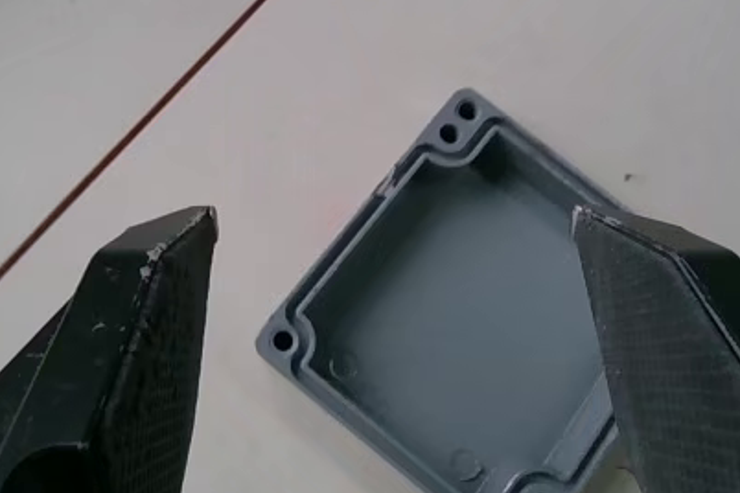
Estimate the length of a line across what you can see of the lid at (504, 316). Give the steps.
Real size ≈ 7.5 cm
Edges: (388, 460), (604, 194)
Apparent size = √((604 - 388)² + (460 - 194)²) = 343 px
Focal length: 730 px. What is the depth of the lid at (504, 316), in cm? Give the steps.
Distance = focal length · real size / apparent size = 730 · 7.5 / 343 = 16.0 cm
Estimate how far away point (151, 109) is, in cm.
16.8
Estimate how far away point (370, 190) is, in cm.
16.4
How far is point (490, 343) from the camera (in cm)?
15.7
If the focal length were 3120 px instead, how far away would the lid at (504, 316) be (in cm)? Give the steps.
Distance = focal length · real size / apparent size = 3120 · 7.5 / 343 = 68.2 cm
